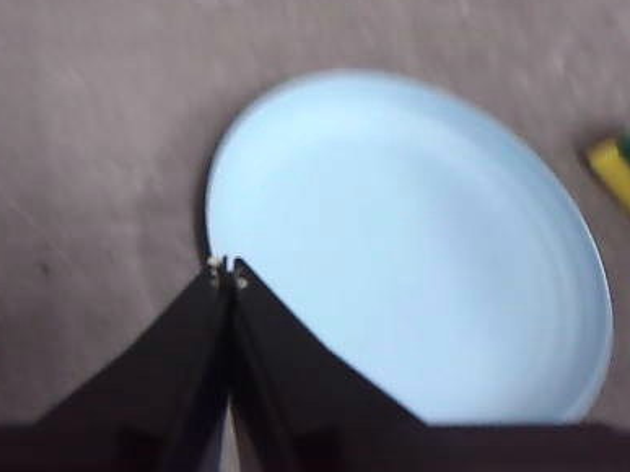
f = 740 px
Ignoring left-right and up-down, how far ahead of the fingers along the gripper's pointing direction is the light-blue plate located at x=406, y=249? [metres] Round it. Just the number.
0.21
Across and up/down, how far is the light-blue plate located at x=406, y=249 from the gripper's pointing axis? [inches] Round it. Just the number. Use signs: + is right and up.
(3, -4)
